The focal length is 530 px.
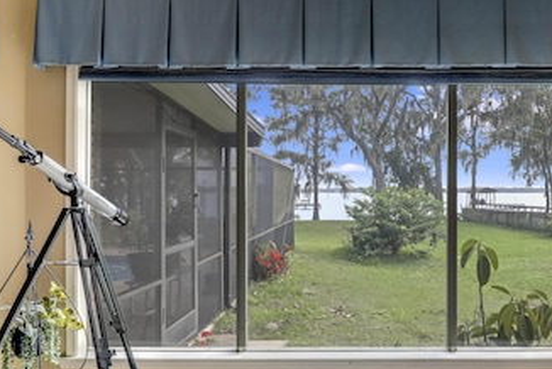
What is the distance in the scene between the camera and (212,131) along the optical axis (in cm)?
317

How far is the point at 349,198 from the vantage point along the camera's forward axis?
9.93 ft

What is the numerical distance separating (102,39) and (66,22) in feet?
0.69

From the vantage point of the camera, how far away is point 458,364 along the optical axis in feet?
9.19

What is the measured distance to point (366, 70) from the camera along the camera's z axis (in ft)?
9.48

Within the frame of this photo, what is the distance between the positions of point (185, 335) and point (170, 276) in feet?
1.19

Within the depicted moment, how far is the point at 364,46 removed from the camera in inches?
109

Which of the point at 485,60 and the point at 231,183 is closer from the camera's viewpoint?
the point at 485,60

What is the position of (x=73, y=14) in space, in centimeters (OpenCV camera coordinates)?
(-104, -90, 302)

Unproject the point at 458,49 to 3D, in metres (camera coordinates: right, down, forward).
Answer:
(0.97, -0.72, 2.70)

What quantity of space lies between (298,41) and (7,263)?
198cm

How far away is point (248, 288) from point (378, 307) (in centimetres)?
76

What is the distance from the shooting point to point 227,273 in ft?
10.4

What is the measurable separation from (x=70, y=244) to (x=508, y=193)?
248 centimetres

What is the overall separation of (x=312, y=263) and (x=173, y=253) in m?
0.81

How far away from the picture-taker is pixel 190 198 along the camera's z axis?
126 inches

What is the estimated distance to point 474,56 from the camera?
106 inches

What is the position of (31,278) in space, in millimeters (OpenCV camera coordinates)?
(-924, 364, 2239)

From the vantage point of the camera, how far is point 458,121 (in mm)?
2900

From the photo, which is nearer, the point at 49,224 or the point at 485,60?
the point at 485,60
